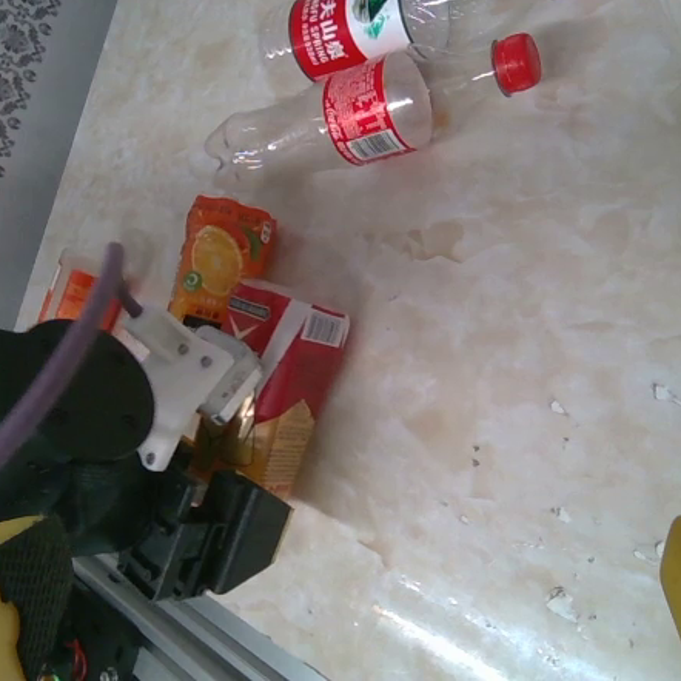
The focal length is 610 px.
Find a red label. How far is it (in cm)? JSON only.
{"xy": [364, 133], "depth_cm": 37.1}
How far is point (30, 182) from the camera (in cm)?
72.8
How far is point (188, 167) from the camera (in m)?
0.554
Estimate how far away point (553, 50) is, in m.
0.364
